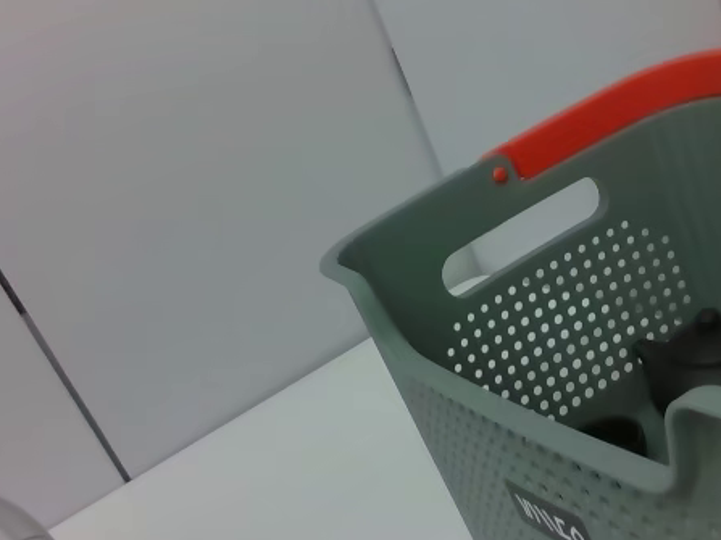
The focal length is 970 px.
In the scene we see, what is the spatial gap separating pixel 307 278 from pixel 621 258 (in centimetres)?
38.8

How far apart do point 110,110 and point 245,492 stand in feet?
1.083

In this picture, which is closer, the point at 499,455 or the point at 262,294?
the point at 499,455

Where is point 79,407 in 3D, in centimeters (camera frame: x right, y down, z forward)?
(-24.2, 11.9, 86.2)

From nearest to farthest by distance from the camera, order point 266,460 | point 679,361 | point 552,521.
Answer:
point 552,521 < point 679,361 < point 266,460

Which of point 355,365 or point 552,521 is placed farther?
point 355,365

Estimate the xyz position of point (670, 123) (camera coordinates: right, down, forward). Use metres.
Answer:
(0.180, -0.085, 0.563)

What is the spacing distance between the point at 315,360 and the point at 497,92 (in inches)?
11.94

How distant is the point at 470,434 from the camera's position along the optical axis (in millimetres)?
410

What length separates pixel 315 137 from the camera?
2.905 ft

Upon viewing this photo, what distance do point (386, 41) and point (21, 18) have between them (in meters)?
0.304

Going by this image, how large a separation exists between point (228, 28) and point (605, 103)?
393mm

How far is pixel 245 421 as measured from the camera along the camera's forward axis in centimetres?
88.3

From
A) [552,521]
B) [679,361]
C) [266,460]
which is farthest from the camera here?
[266,460]

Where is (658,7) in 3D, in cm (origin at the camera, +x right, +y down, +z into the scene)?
(18.2, -16.0, 59.5)

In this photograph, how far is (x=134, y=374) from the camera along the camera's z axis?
2.855 ft

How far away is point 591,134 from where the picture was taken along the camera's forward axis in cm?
56.0

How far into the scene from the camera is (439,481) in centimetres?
64.9

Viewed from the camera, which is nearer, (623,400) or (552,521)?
(552,521)

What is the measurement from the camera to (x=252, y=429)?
0.862 meters

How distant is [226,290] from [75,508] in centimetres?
23.2

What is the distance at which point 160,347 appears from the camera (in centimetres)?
87.3

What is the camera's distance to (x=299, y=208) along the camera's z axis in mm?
892
